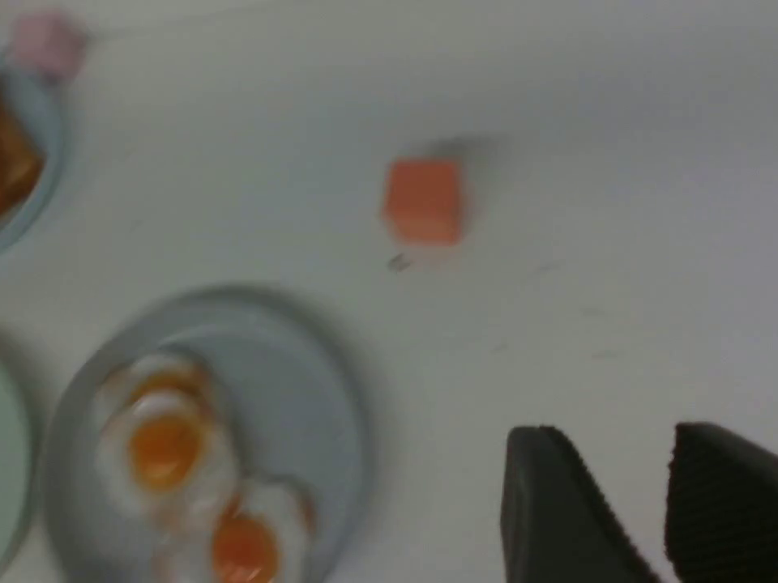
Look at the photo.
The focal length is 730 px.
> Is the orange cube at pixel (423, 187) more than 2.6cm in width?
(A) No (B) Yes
B
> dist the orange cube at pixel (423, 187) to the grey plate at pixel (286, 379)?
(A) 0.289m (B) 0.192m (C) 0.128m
C
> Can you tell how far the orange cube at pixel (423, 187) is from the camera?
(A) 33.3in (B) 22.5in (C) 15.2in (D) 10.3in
C
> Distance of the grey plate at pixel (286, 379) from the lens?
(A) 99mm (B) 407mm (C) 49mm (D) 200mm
B
